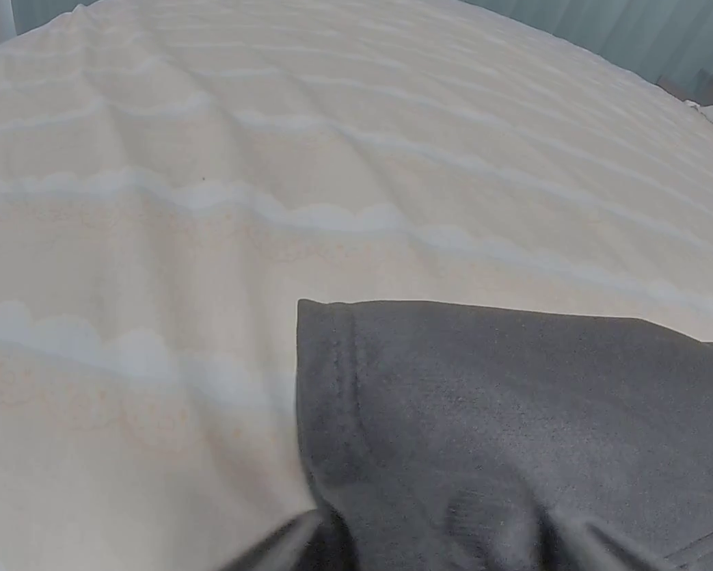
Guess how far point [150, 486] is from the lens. 0.080 m
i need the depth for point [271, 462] 0.088 m
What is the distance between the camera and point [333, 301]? 0.125 m
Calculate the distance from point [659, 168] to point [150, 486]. 0.486 m
